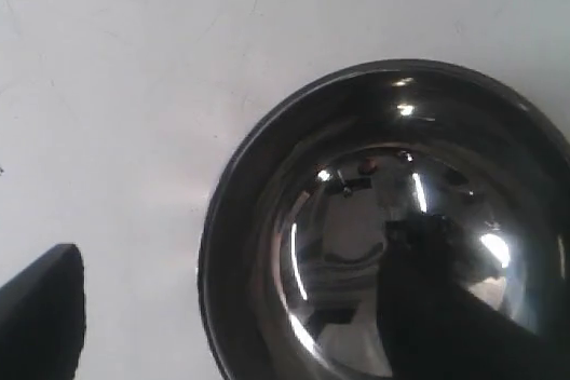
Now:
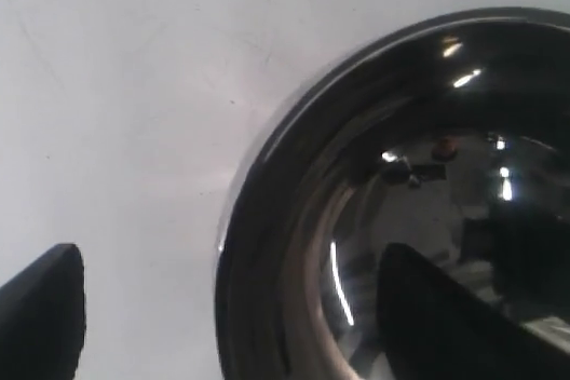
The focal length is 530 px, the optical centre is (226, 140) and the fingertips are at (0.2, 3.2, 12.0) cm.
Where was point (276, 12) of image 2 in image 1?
[248, 66]
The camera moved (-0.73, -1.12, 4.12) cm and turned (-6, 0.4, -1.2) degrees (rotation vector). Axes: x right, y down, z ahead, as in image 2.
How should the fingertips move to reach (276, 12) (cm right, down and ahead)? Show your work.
Same point in image 1: (248, 66)
Lens distortion: small
Without the rotation = (248, 66) rotated by (6, -0.4, 1.2) degrees = (247, 9)
Shift in x = 247 - 276 = -29 px
Pixels from centre = 247 - 226 = 21 px
Depth = (focal length * move right - pixels from centre * move ahead) / shift = (530 * (-0.73) - 21 * 4.12) / (-29) = (-386.9 - 86.52) / (-29) = -473.42 / (-29) = 16.3 cm
Right of the camera = (x - centre x) * depth / focal length = (276 - 226) * 16.3 / 530 = 1.5 cm
Down from the camera = (y - centre y) * depth / focal length = (12 - 140) * 16.3 / 530 = -3.9 cm
From the fingertips = (right, down, depth) - fingertips = (1.5, -3.9, 16.3) - (0.2, 3.2, 12.0) = (1.3, -7.1, 4.3) cm
Between the fingers? no
